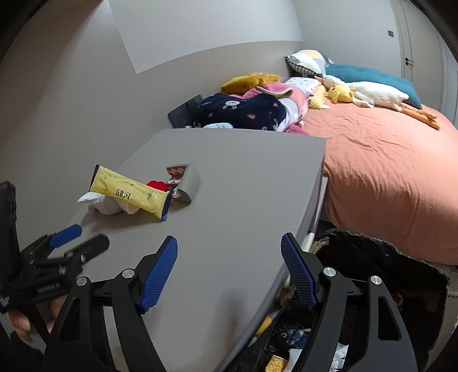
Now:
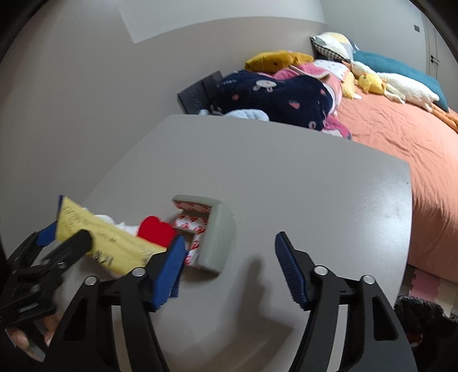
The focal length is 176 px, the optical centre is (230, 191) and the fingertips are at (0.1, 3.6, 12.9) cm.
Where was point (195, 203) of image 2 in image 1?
[178, 167]
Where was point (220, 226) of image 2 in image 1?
[190, 174]
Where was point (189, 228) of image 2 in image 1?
[175, 182]
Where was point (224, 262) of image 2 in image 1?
[193, 195]
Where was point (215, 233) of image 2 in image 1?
[187, 177]
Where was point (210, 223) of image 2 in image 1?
[185, 173]
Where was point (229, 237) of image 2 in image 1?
[196, 181]
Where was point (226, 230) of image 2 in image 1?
[194, 177]
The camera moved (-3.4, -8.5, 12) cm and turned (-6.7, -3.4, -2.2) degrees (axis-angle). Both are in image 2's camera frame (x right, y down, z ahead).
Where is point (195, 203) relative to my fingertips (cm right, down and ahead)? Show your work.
Same point in image 1: (178, 167)
Lens distortion: small
With the camera's turn undone = (178, 167) rotated by (6.7, 3.4, 2.2) degrees = (189, 144)
Shift in y = 144 - 203 = -59 px
Pixels from centre = 144 - 191 = -47 px
Depth = (focal length * move down - pixels from centre * move ahead) / shift = (176 * (-8.5) - (-47) * 12) / (-59) = (-1496 - (-564)) / (-59) = -932 / (-59) = 15.8 cm
Right of the camera = (x - centre x) * depth / focal length = (195 - 230) * 15.8 / 176 = -3.1 cm
Down from the camera = (y - centre y) * depth / focal length = (203 - 191) * 15.8 / 176 = 1.1 cm
From the fingertips = (right, down, depth) - fingertips = (-3.1, 1.1, 15.8) - (0.1, 3.6, 12.9) = (-3.2, -2.5, 2.9) cm
Is that point where the fingertips would close? no
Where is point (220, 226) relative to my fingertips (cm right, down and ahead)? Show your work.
Same point in image 1: (190, 174)
Lens distortion: small
With the camera's turn undone = (190, 174) rotated by (6.7, 3.4, 2.2) degrees = (201, 152)
Shift in y = 152 - 226 = -74 px
Pixels from centre = 152 - 191 = -39 px
Depth = (focal length * move down - pixels from centre * move ahead) / shift = (176 * (-8.5) - (-39) * 12) / (-74) = (-1496 - (-468)) / (-74) = -1028 / (-74) = 13.9 cm
Right of the camera = (x - centre x) * depth / focal length = (220 - 230) * 13.9 / 176 = -0.8 cm
Down from the camera = (y - centre y) * depth / focal length = (226 - 191) * 13.9 / 176 = 2.8 cm
From the fingertips = (right, down, depth) - fingertips = (-0.8, 2.8, 13.9) - (0.1, 3.6, 12.9) = (-0.9, -0.8, 1.0) cm
Is that point where the fingertips would close? maybe
